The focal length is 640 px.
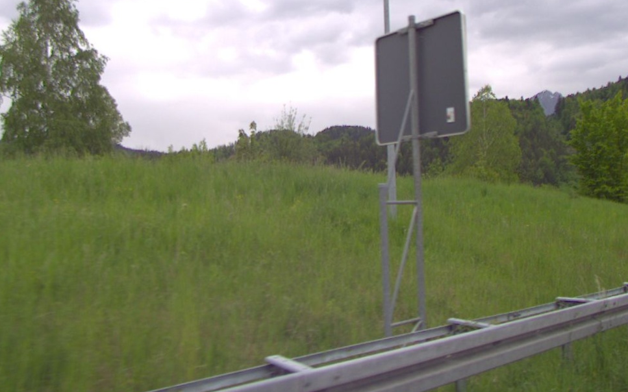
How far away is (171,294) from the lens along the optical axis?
5.63 m

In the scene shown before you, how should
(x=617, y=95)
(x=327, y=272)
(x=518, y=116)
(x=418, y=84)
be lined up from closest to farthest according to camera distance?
(x=418, y=84)
(x=327, y=272)
(x=617, y=95)
(x=518, y=116)

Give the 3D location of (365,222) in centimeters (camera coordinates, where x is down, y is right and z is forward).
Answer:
(44, 86, 1100)

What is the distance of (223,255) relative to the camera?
7.42 meters

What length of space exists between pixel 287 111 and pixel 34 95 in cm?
1243

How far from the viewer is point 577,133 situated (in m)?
36.6

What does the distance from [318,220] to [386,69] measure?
4.59 m

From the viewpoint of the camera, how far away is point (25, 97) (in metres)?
30.3

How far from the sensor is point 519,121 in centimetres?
4790

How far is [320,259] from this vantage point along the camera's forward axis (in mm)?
8244

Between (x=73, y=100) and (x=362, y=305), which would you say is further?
(x=73, y=100)

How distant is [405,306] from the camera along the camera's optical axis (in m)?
7.08

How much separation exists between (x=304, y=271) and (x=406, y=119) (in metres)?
2.58

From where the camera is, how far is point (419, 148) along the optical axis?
578cm

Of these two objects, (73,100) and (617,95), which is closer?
(73,100)

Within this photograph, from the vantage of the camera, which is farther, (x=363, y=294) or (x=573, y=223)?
(x=573, y=223)

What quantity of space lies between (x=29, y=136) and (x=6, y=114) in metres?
2.62

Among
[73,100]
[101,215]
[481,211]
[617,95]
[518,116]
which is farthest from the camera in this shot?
[518,116]

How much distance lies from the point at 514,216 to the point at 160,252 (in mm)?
13420

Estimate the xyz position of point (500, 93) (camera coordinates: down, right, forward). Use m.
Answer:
(-7.26, 13.65, 49.08)

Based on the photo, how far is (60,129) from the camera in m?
29.7

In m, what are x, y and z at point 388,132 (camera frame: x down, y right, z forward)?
(-0.57, 0.69, 6.13)

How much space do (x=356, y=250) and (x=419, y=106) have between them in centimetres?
415
